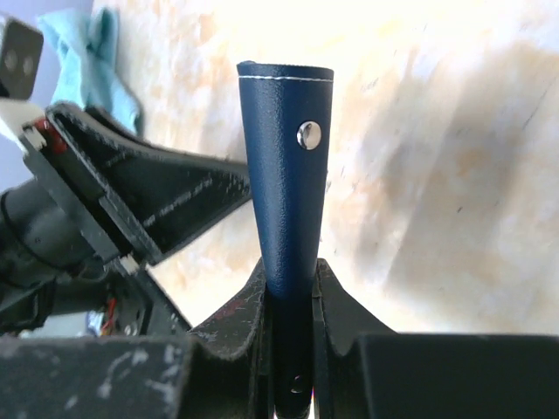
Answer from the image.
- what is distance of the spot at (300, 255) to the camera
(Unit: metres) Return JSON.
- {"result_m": 0.102}
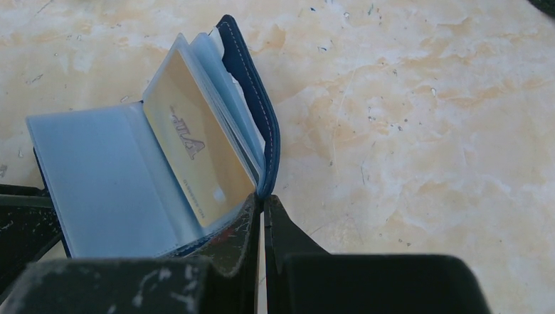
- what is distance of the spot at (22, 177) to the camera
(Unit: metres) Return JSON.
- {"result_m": 0.186}
